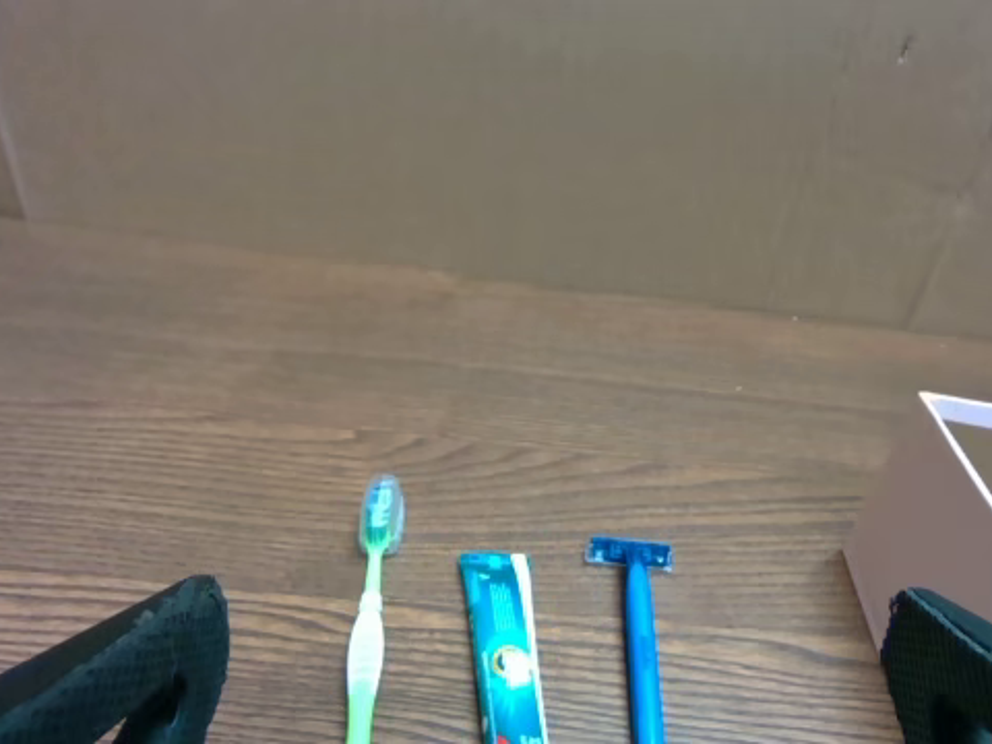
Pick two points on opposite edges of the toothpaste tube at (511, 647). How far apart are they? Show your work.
Actual span ≈ 2.4 cm
Endpoints: (474, 652), (535, 645)
Span in pixels = sqrt((535 - 474)^2 + (652 - 645)^2) = 61 px
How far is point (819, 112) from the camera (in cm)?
54.1
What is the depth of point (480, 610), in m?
0.283
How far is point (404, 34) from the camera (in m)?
0.504
